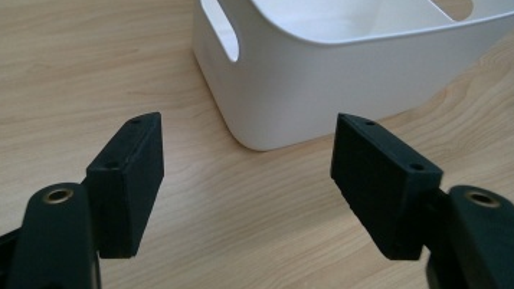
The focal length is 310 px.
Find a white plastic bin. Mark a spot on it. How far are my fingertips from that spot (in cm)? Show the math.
Where the fingertips would meet: at (245, 138), depth ≈ 11.4 cm
White plastic bin: at (275, 6), depth ≈ 38.5 cm
Forward = object depth - fingertip depth = 38.5 - 11.4 = 27.1 cm
Right of the fingertips ≈ 6.0 cm
Down from the fingertips ≈ -14.6 cm
Straight-line distance = √(forward² + right² + down²) = √(27.1² + 6.0² + (-14.6)²) = 31.4 cm
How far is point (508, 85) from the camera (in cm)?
41.5
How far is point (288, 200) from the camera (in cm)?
27.9
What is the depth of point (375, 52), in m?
0.200
